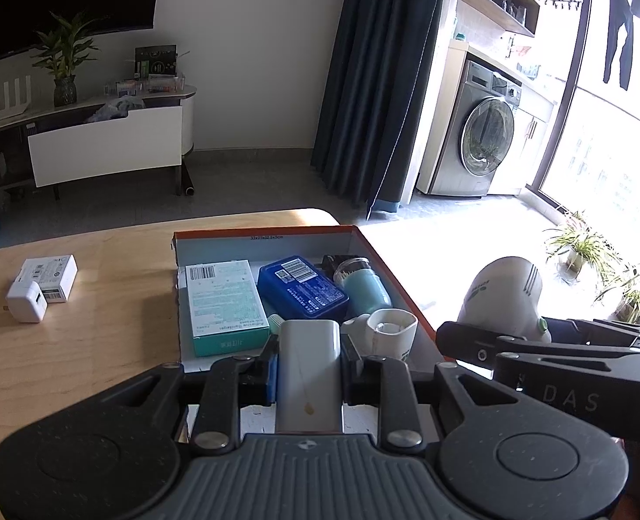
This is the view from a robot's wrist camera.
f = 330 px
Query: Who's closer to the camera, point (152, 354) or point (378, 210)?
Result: Point (152, 354) is nearer.
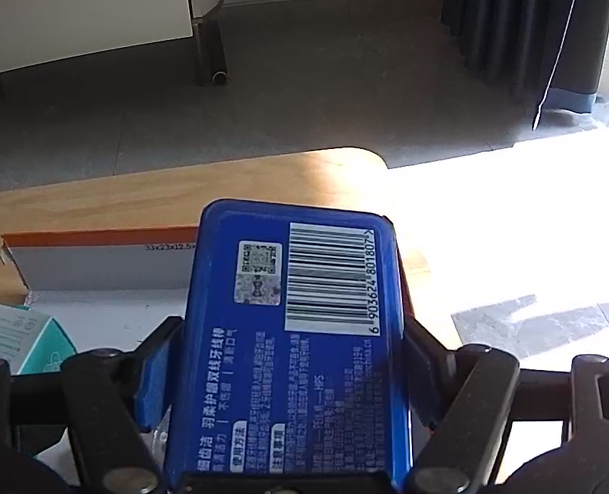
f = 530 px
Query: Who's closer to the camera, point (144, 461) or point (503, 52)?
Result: Point (144, 461) is nearer.
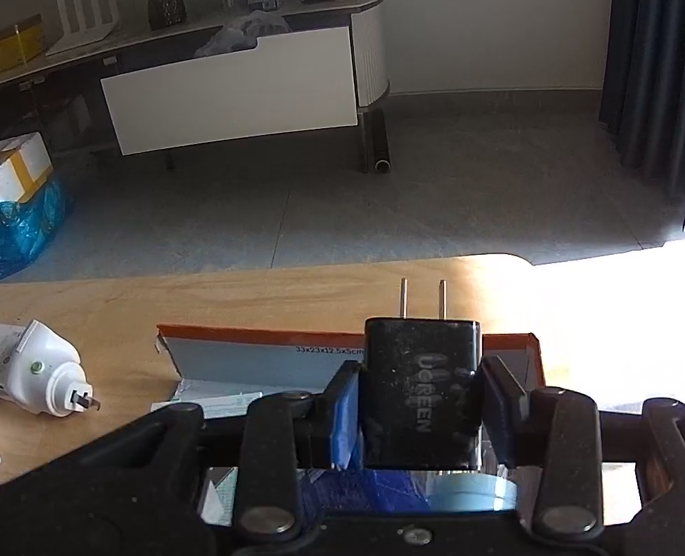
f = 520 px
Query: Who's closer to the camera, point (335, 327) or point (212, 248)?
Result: Point (335, 327) is nearer.
